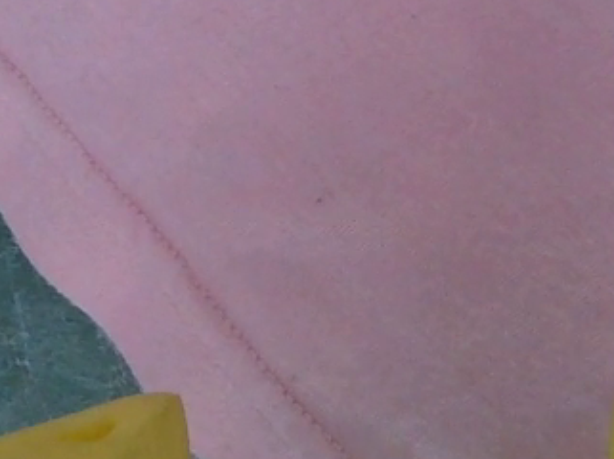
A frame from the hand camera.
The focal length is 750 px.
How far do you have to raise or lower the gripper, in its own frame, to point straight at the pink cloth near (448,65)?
0.035 m up
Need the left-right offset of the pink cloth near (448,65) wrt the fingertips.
0.008 m right
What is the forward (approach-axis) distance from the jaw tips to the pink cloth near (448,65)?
0.036 m
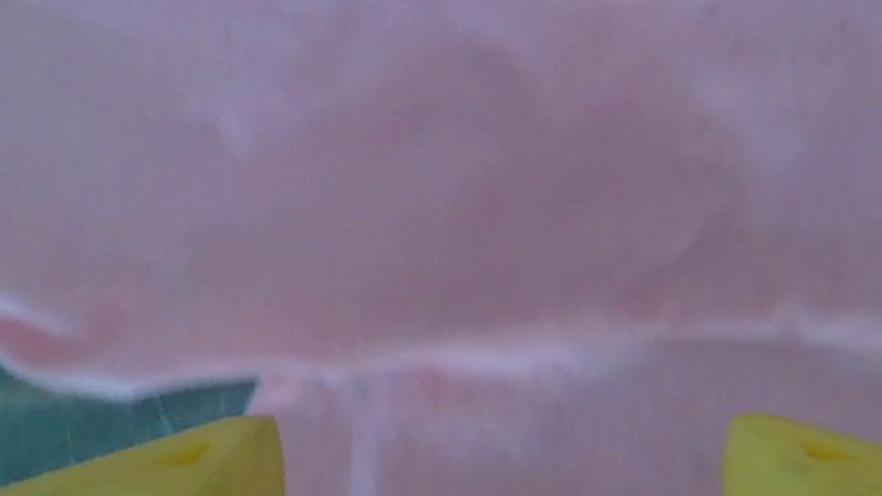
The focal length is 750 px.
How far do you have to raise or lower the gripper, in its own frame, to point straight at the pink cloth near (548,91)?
0.019 m up
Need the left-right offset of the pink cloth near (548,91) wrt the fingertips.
0.010 m right
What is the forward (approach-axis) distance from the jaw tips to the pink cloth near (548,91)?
0.076 m
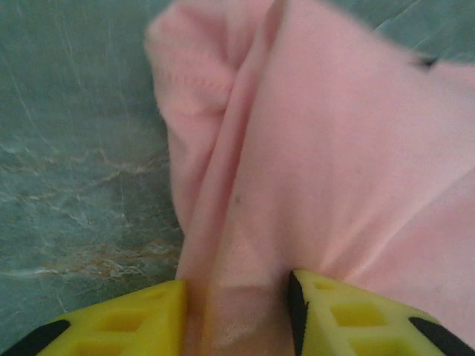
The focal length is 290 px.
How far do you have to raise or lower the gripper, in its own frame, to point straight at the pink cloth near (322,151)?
0.035 m up
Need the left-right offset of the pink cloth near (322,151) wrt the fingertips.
0.031 m right
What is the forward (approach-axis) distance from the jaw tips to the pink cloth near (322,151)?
0.031 m
